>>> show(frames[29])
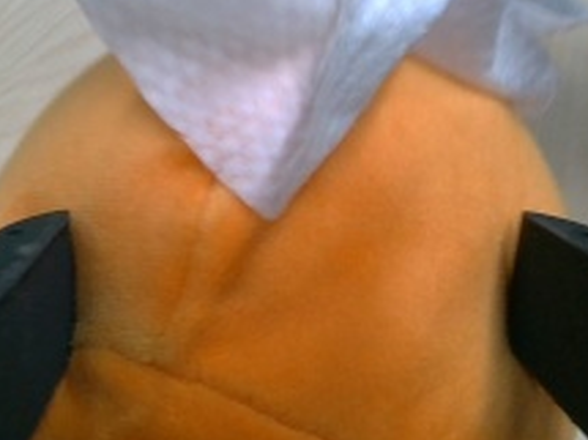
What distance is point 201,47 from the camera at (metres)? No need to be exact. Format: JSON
{"result_m": 0.10}
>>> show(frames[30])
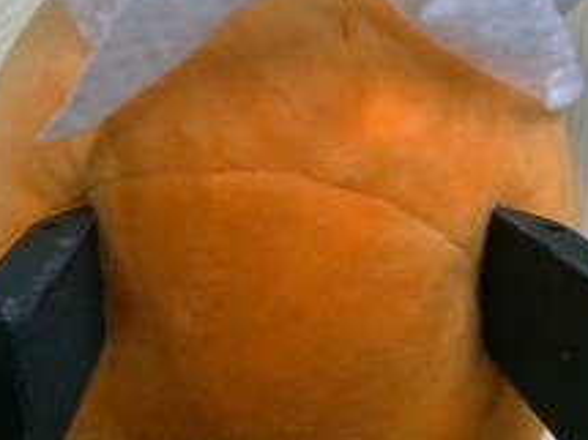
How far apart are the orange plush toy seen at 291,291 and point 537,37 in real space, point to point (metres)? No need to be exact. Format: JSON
{"result_m": 0.05}
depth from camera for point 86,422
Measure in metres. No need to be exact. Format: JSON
{"result_m": 0.10}
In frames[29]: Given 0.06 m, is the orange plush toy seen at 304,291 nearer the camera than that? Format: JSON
{"result": false}
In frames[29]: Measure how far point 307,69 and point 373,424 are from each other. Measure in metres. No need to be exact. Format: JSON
{"result_m": 0.06}
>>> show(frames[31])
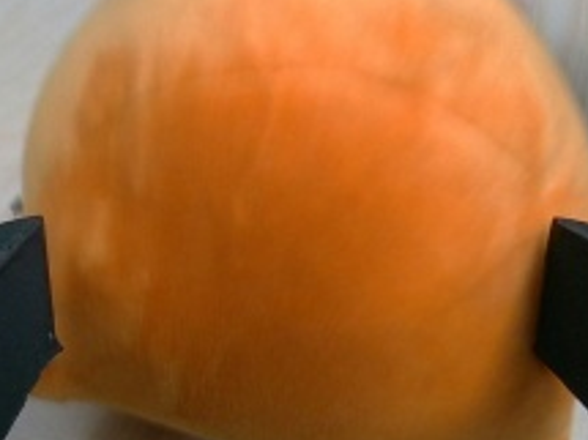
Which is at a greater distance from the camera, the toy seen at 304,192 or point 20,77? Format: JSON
{"result": "point 20,77"}
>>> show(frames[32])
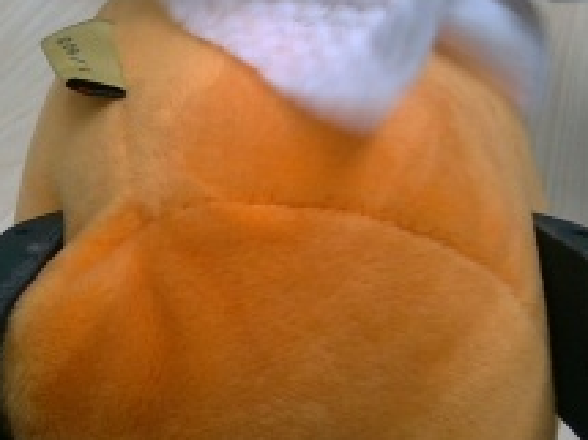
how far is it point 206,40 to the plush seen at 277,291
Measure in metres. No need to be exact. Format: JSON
{"result_m": 0.04}
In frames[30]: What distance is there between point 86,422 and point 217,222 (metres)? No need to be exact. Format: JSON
{"result_m": 0.04}
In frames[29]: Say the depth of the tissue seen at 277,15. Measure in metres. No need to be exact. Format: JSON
{"result_m": 0.10}
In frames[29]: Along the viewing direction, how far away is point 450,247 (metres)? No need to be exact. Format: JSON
{"result_m": 0.10}
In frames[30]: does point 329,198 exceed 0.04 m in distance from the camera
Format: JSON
{"result": true}
